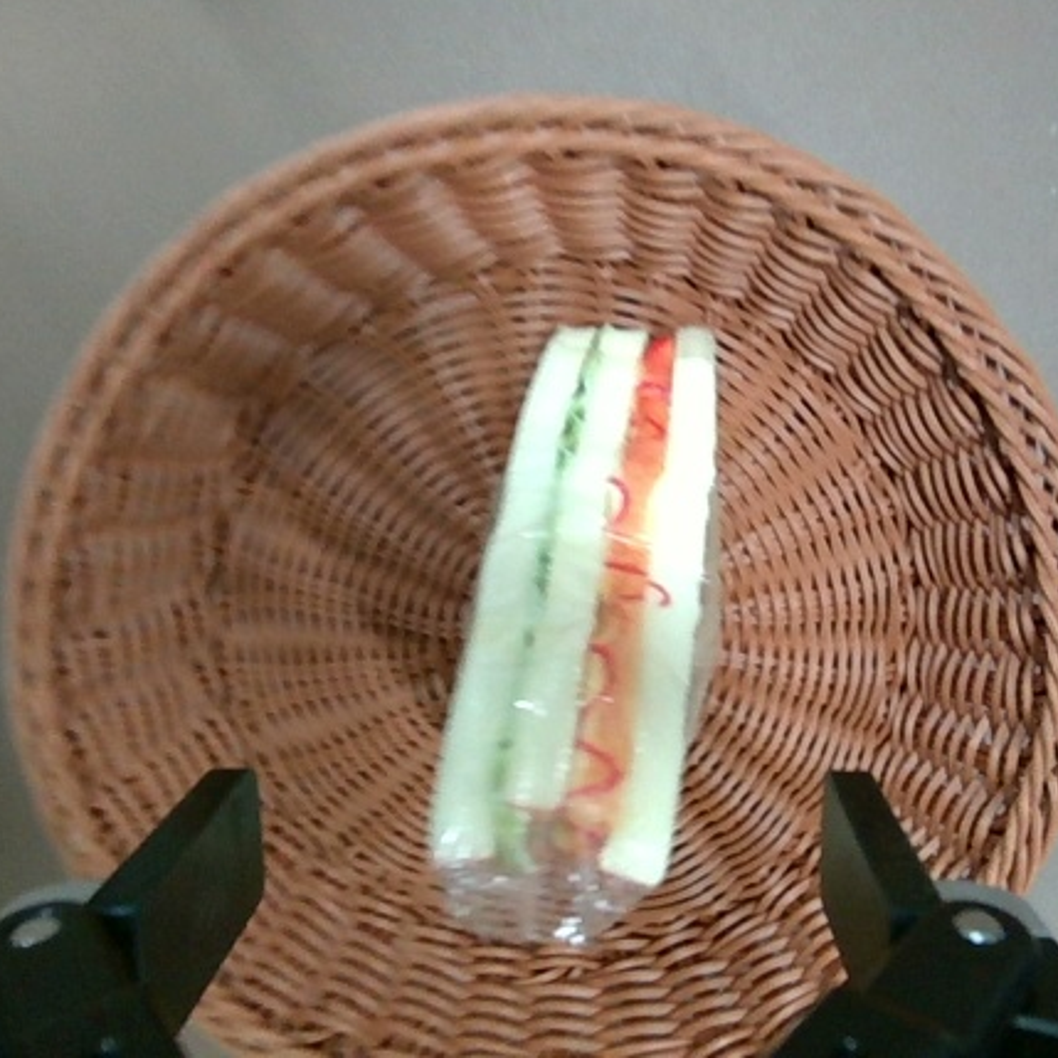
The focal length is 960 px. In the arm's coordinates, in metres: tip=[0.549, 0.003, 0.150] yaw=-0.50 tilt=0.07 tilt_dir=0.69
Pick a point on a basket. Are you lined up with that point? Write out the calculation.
Basket: pixel (220, 442)
Spot straight below the gripper: (555, 728)
Offset right in the picture ≈ -0.103 m
Offset up in the picture ≈ 0.051 m
Picture right, in the arm's axes = (cos(yaw), sin(yaw)) = (cos(-0.50), sin(-0.50)) = (0.878, -0.479)
Picture up, in the arm's axes = (-sin(yaw), cos(yaw)) = (0.479, 0.878)
Move = offset right × picture right + offset up × picture up = -0.103 × (0.878, -0.479) + 0.051 × (0.479, 0.878) = (-0.066, 0.094) m
Target = tip + move = (0.549, 0.003) + (-0.066, 0.094) = (0.483, 0.097) m
Length of the move = √((-0.066)² + 0.094²) = 0.115 m
Lined up (within 0.02 m)? 0.115 ≥ 0.02, so no
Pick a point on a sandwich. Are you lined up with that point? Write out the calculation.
Sandwich: pixel (593, 615)
Spot straight below the gripper: (555, 728)
Offset right in the picture ≈ 0.007 m
Offset up in the picture ≈ 0.018 m
Picture right, in the arm's axes = (cos(yaw), sin(yaw)) = (cos(-0.50), sin(-0.50)) = (0.878, -0.479)
Picture up, in the arm's axes = (-sin(yaw), cos(yaw)) = (0.479, 0.878)
Move = offset right × picture right + offset up × picture up = 0.007 × (0.878, -0.479) + 0.018 × (0.479, 0.878) = (0.015, 0.012) m
Target = tip + move = (0.549, 0.003) + (0.015, 0.012) = (0.564, 0.015) m
Length of the move = √(0.015² + 0.012²) = 0.019 m
Lined up (within 0.02 m)? 0.019 < 0.02, so yes
